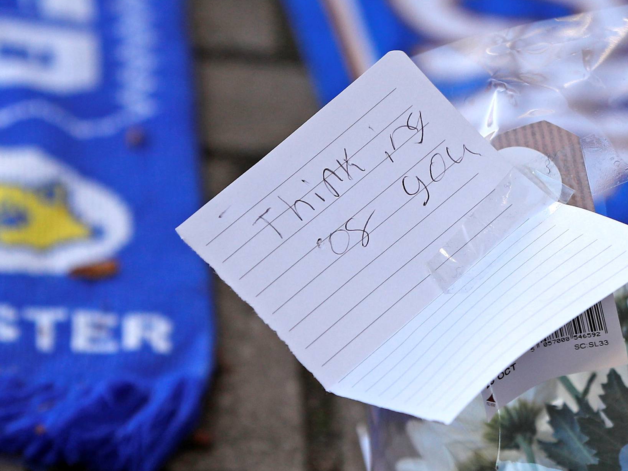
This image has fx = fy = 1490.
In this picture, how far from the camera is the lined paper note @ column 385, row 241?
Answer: The lined paper note @ column 385, row 241 appears at a camera distance of 524 millimeters.
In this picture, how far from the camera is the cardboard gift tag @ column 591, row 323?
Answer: The cardboard gift tag @ column 591, row 323 appears at a camera distance of 532 millimeters.
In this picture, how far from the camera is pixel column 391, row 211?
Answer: Pixel column 391, row 211 appears at a camera distance of 526 millimeters.
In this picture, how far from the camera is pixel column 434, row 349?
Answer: Pixel column 434, row 349 appears at a camera distance of 518 millimeters.
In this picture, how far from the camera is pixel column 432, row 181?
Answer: Pixel column 432, row 181 appears at a camera distance of 528 millimeters.
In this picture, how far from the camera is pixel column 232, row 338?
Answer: Pixel column 232, row 338 appears at a camera distance of 794 millimeters.
